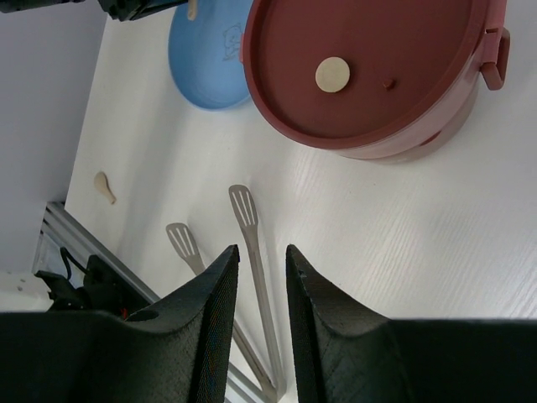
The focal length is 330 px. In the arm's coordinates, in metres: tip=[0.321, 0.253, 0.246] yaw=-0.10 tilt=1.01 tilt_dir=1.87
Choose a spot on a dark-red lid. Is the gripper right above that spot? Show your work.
Dark-red lid: pixel (405, 49)
Where the gripper would land: (378, 228)
Gap right in the picture ≈ 0.052 m
Gap up in the picture ≈ 0.109 m
Picture right, in the arm's axes = (cos(yaw), sin(yaw)) = (cos(-0.10), sin(-0.10)) = (0.995, -0.100)
Picture up, in the arm's axes = (-sin(yaw), cos(yaw)) = (0.100, 0.995)
Move = gap right × picture right + gap up × picture up = 0.052 × (0.995, -0.100) + 0.109 × (0.100, 0.995) = (0.063, 0.103) m
New position = tip + move = (0.321, 0.253) + (0.063, 0.103) = (0.384, 0.356) m
Distance to move = √(0.063² + 0.103²) = 0.121 m
Lined up (within 0.02 m)? 0.121 ≥ 0.02, so no
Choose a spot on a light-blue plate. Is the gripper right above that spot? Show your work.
Light-blue plate: pixel (204, 45)
Where the gripper would land: (378, 228)
Gap right in the picture ≈ -0.235 m
Gap up in the picture ≈ 0.253 m
Picture right, in the arm's axes = (cos(yaw), sin(yaw)) = (cos(-0.10), sin(-0.10)) = (0.995, -0.100)
Picture up, in the arm's axes = (-sin(yaw), cos(yaw)) = (0.100, 0.995)
Move = gap right × picture right + gap up × picture up = -0.235 × (0.995, -0.100) + 0.253 × (0.100, 0.995) = (-0.209, 0.275) m
New position = tip + move = (0.321, 0.253) + (-0.209, 0.275) = (0.112, 0.528) m
Distance to move = √((-0.209)² + 0.275²) = 0.345 m
Lined up (within 0.02 m)? 0.345 ≥ 0.02, so no
